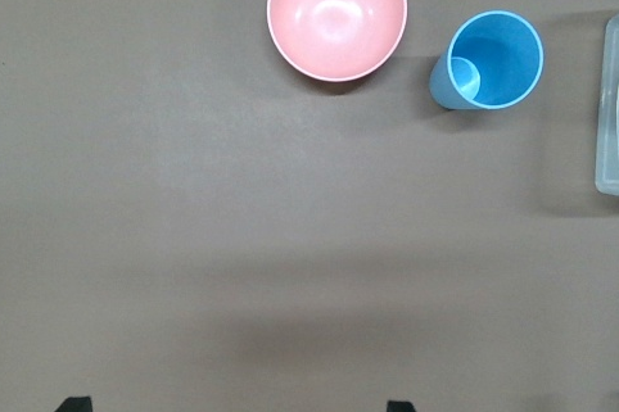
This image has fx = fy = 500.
For the blue cup, the width is 0.09 m.
Relative to the camera, the pink bowl sits at a depth of 0.52 m.
Looking through the camera, the blue cup is about 0.51 m away.
